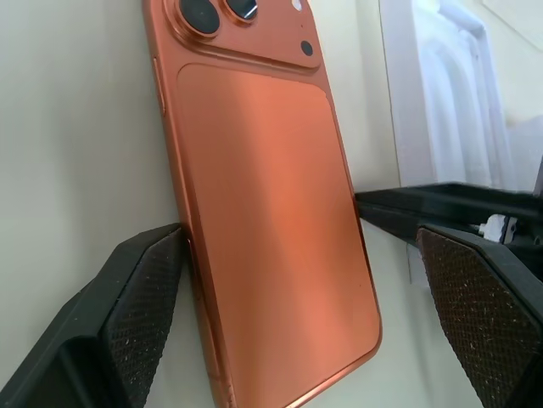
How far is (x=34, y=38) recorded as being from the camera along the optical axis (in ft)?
0.284

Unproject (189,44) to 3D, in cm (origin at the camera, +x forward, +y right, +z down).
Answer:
(9.4, -2.3, -4.6)

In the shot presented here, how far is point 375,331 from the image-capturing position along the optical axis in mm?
122

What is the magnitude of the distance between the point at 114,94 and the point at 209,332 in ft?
0.236

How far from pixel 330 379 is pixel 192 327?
46 mm

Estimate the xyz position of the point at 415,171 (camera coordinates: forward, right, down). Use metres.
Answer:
(0.175, 0.075, -0.018)

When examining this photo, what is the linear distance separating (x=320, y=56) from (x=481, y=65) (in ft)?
0.599

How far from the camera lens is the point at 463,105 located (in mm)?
222

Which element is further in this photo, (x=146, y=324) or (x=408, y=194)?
(x=408, y=194)

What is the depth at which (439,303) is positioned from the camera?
8.9cm

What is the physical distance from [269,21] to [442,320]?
4.25 inches

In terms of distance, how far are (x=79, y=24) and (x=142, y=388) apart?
0.096 meters

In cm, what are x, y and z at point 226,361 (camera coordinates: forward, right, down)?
(8.6, -1.2, 4.0)

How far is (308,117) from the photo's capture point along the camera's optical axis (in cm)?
12.2

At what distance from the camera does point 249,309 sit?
0.305 feet

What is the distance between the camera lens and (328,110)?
12.9 cm

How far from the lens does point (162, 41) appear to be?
9.0cm

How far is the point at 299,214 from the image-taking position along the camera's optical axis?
112 mm

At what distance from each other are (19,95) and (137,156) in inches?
1.22

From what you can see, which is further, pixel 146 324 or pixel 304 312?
pixel 304 312

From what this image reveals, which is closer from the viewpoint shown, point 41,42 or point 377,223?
point 41,42
